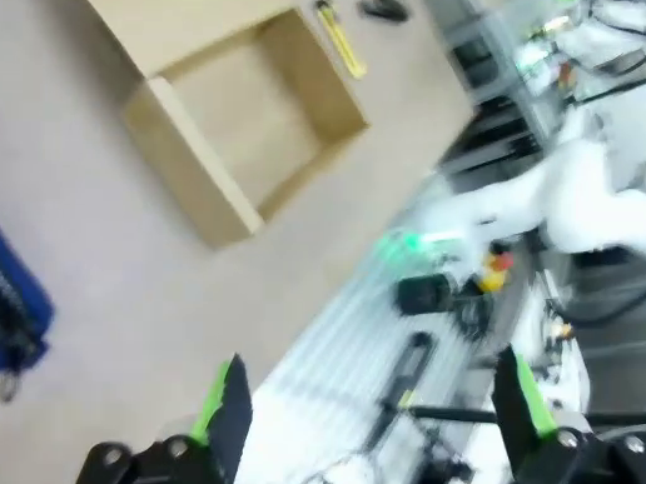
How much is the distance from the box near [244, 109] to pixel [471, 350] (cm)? Somewhere around 80.0 cm.
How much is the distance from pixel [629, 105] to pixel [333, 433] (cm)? Somewhere around 312.8 cm.
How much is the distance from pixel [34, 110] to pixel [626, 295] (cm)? Somewhere around 366.2 cm.
